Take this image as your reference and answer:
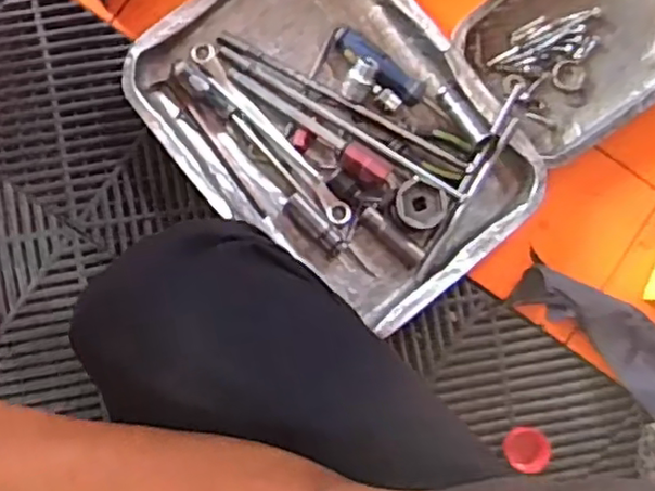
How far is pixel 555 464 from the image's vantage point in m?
0.795

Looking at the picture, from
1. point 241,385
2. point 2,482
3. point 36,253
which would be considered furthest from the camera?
point 36,253

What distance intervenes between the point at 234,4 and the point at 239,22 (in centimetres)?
1.9

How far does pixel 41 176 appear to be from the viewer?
2.470 feet

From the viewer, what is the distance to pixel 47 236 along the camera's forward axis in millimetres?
746

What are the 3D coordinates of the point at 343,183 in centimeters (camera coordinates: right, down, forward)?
(1.6, -6.4, 76.3)

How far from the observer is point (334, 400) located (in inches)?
17.13

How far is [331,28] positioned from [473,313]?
34.5 cm

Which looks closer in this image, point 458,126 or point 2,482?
point 2,482

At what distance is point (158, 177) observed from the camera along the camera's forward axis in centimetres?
76.7

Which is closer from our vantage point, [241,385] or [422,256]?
[241,385]

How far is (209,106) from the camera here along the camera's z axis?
2.491 ft

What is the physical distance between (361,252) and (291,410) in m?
0.375

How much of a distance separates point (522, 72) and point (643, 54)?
137 mm

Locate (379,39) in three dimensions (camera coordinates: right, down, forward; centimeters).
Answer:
(5.5, -22.5, 80.6)

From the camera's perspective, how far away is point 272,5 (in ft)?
2.597

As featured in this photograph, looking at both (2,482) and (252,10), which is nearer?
(2,482)

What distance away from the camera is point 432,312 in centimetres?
79.6

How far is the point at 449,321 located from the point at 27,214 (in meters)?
0.464

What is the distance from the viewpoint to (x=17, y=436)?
36.1 cm

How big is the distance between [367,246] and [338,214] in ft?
0.161

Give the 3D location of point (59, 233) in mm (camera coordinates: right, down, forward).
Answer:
(-283, -13, 747)

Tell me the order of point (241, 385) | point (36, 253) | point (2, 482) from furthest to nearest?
point (36, 253) > point (241, 385) > point (2, 482)
